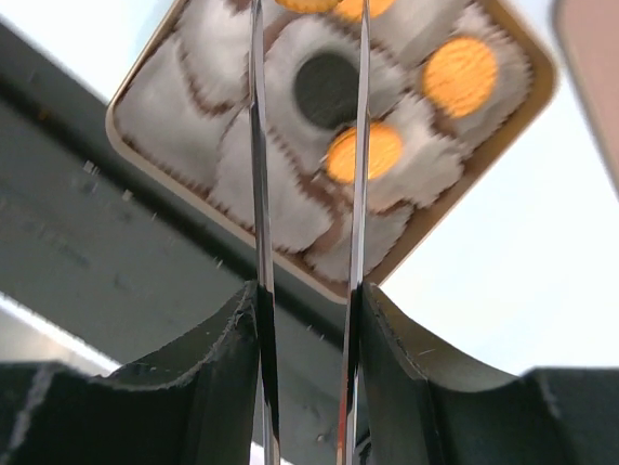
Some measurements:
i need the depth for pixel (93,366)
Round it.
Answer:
About 13 inches from the camera.
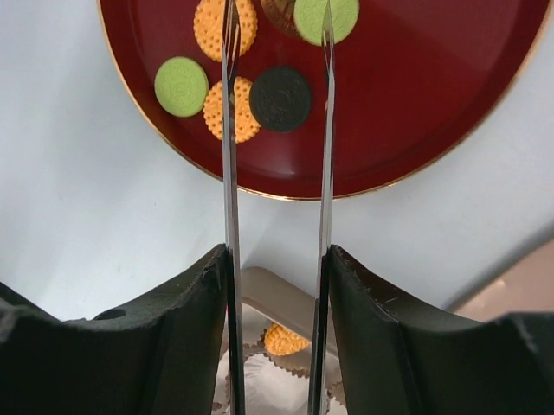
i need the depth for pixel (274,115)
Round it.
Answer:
About 10 inches from the camera.
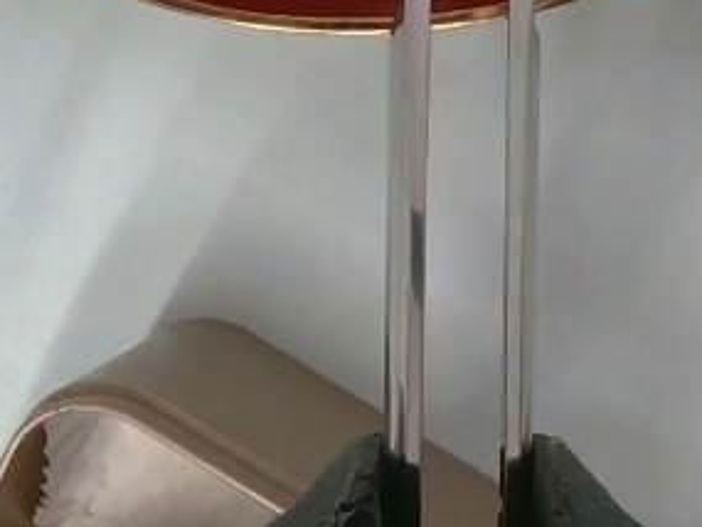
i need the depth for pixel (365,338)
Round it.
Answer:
About 9 inches from the camera.
